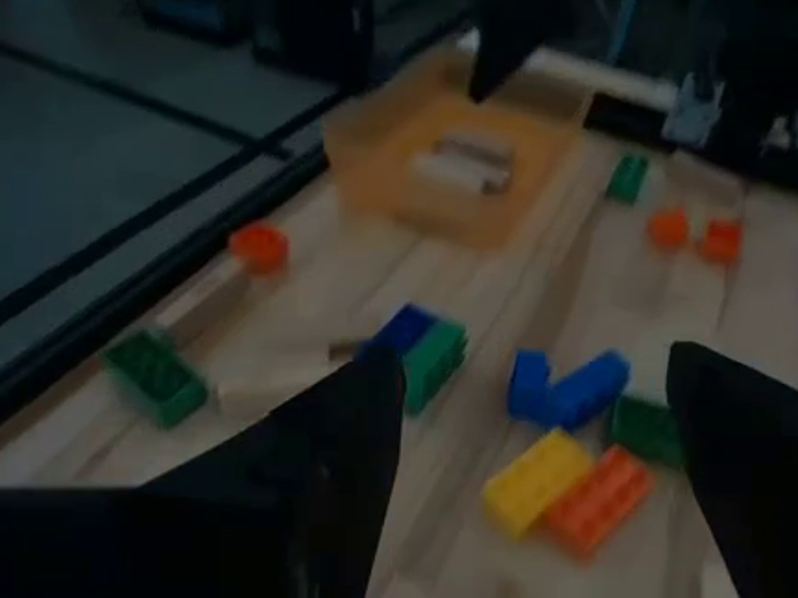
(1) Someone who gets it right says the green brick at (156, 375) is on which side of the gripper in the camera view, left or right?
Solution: left
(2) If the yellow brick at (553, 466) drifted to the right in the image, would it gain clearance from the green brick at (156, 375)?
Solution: yes
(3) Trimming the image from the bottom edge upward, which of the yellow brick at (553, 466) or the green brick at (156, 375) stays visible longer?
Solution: the green brick
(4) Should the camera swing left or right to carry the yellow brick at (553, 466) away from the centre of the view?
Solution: left
